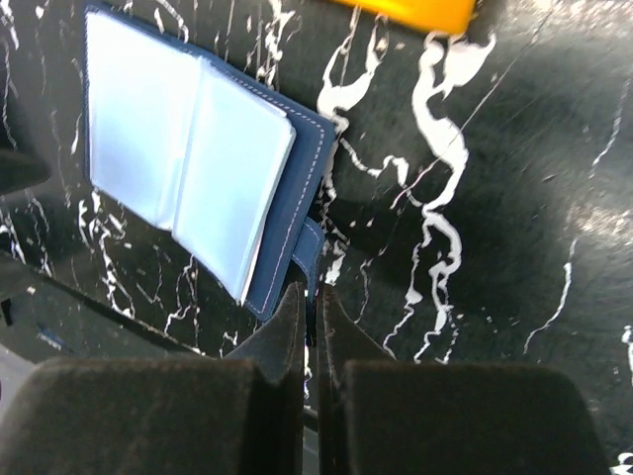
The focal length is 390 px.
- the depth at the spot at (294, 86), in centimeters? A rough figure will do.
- around 17 cm
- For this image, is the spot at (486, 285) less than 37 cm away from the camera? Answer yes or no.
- yes
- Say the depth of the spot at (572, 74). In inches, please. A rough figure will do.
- around 5 in
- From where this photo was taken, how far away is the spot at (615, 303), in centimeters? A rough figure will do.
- around 14 cm
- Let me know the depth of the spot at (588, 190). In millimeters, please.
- around 132 mm
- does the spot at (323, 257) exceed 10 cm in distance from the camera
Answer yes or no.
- yes
